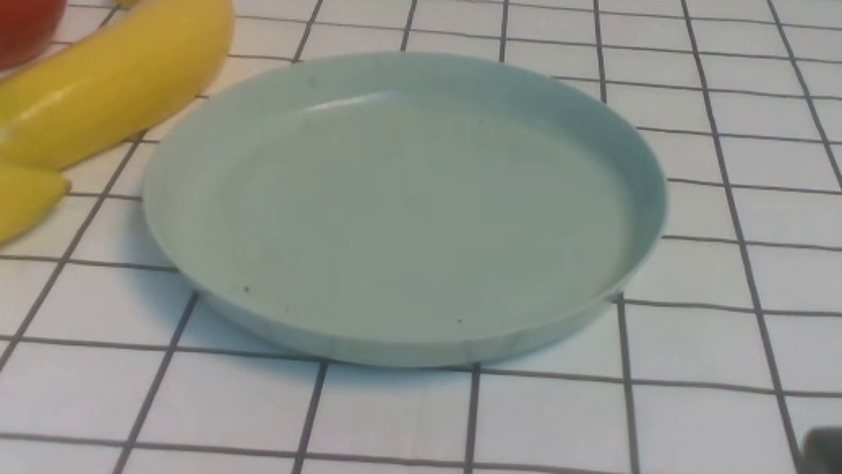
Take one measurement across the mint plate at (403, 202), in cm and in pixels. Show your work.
Real size ≈ 18.7 cm
Opposite edges: (143, 201), (663, 219)
Size in the image = √((663 − 143)² + (219 − 201)²) = 520 px
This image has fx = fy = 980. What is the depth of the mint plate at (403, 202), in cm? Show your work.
Depth = focal length × real size / size in the image = 980 × 18.7 / 520 = 35.2 cm
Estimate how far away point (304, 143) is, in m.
0.406
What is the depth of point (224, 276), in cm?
34.1
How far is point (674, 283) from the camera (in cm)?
35.8
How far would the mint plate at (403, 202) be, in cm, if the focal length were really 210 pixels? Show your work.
Depth = focal length × real size / size in the image = 210 × 18.7 / 520 = 7.6 cm
